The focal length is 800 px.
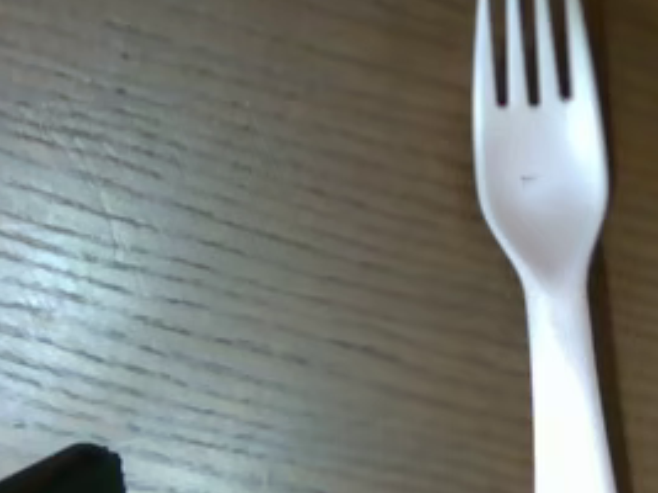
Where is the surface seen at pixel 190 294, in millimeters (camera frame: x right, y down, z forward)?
(-28, 10, 176)

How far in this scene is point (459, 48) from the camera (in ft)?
0.501

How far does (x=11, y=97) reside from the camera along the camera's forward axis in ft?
0.561

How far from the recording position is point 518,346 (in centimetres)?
16.7

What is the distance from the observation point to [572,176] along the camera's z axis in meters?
0.153

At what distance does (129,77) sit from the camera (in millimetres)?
166

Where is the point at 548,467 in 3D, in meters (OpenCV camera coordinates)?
(0.048, 0.049, 0.172)

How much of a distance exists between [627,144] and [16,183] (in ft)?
0.407

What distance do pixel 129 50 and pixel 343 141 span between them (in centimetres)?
4.5

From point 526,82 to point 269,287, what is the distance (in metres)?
0.068

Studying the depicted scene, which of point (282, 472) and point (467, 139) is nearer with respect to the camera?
point (467, 139)

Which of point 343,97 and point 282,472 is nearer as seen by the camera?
point 343,97

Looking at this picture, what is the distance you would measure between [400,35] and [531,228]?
46 millimetres

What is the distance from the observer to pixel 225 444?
7.26 inches

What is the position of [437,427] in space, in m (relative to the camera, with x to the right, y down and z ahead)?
(0.024, 0.040, 0.175)

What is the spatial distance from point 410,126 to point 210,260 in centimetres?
5.0

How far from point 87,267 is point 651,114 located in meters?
0.120

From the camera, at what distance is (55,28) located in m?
0.166

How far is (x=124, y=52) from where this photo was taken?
165 millimetres

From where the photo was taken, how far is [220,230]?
17.1 centimetres

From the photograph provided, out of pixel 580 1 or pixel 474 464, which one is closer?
pixel 580 1
